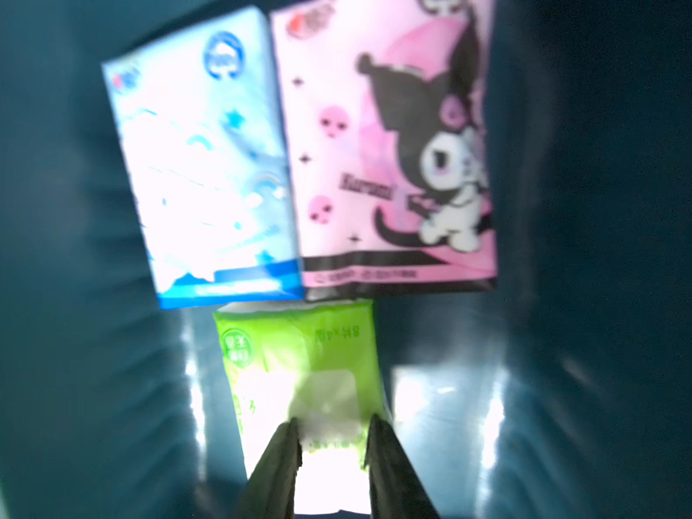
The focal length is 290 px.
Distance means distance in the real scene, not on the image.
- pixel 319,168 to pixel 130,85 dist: 60 millimeters.
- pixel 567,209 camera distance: 89 millimeters.
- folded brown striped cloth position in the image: Not in the image.
